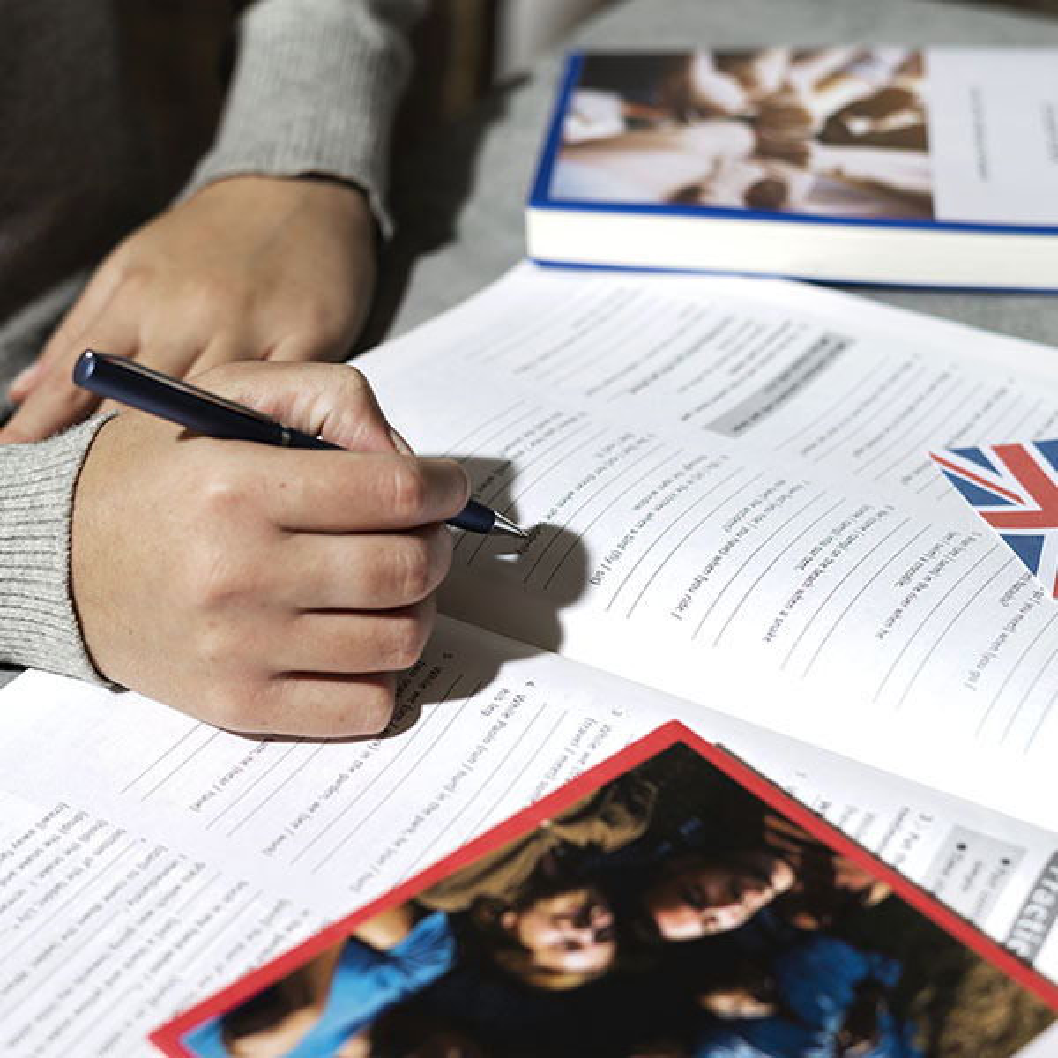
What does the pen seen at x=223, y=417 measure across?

approximately 1.0 centimetres

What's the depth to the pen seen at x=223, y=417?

approximately 53.8 centimetres

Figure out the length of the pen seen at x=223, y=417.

approximately 13.2 centimetres

